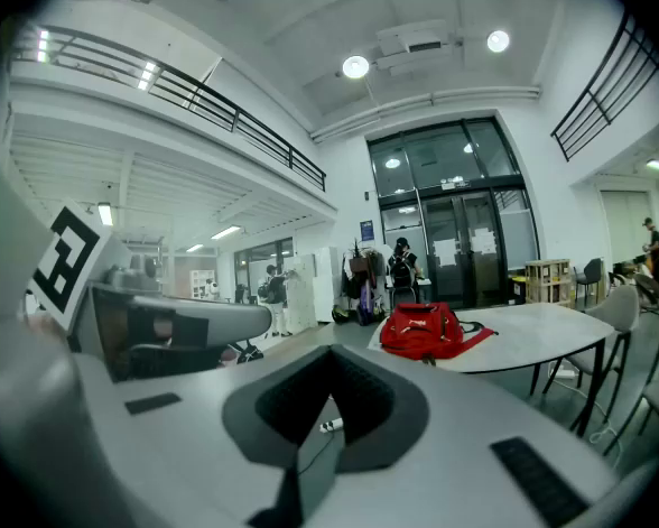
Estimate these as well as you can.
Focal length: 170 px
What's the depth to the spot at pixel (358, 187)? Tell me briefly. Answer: That's 364 cm.
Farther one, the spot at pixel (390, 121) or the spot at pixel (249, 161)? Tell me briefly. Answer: The spot at pixel (390, 121) lies farther out.
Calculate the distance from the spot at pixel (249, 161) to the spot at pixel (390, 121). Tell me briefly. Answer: Roughly 354 cm in a straight line.
